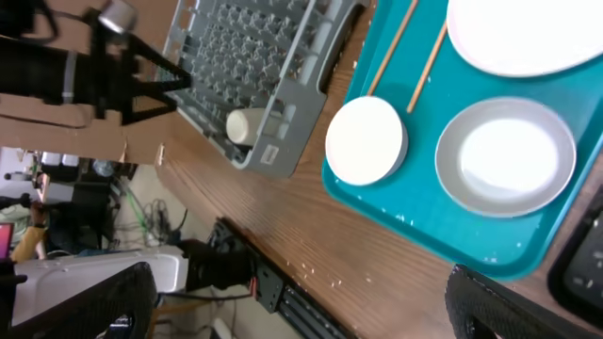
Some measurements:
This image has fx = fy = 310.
Left or right of the gripper: the small white cup at (243, 121)?
Answer:
left
Could you tell me how far to the left or right the teal tray at (499, 245) is from the fingers in m? Digits only. Use signs: + is right.
Answer:
0.221
How far forward along the gripper's axis does the teal tray at (499, 245) sit relative to the gripper's fingertips in m? Digits only.
Answer:
0.199
Question for the scene: gripper goes 0.8 meters ahead in its facing direction — is the small white cup at (243, 121) still beyond it?
Answer:
No.
